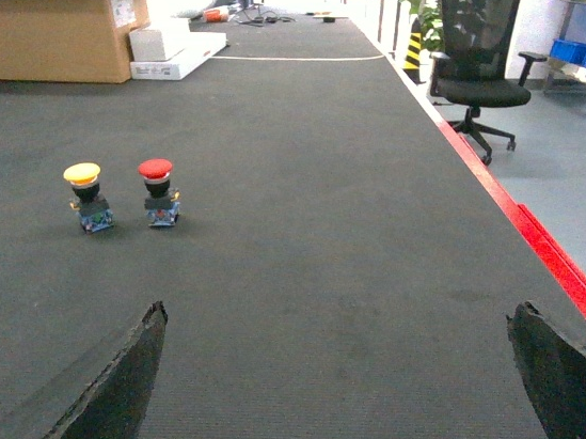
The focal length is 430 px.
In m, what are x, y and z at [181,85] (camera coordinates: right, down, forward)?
(-0.291, -0.350, 1.123)

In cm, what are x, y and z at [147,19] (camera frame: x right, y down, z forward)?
(-42.4, -58.4, 124.7)

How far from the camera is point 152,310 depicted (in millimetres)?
94

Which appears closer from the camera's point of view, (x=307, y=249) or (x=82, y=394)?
(x=82, y=394)

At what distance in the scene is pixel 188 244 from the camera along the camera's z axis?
504 mm

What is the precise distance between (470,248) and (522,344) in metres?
0.436

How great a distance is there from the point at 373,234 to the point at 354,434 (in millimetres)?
265

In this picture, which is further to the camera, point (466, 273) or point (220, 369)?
point (466, 273)

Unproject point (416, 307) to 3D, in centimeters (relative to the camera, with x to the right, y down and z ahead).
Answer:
(12.0, 8.5, 41.7)

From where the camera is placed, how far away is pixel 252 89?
1097 mm

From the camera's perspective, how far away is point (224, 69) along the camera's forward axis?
1287 millimetres

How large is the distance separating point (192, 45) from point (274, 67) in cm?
28.1

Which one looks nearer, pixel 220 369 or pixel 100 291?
pixel 220 369

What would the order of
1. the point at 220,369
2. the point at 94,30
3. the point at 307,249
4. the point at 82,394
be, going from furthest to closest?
1. the point at 94,30
2. the point at 307,249
3. the point at 220,369
4. the point at 82,394

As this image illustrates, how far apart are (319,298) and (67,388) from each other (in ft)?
1.196

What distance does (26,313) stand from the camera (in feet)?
1.331

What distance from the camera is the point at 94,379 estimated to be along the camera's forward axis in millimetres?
73

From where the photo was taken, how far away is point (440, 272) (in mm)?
464

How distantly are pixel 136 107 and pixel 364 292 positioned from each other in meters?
0.755

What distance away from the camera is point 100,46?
1.084 metres

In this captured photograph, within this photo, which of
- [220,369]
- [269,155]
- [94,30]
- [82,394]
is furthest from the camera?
[94,30]

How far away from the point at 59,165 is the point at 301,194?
0.405 m

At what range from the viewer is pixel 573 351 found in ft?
0.268
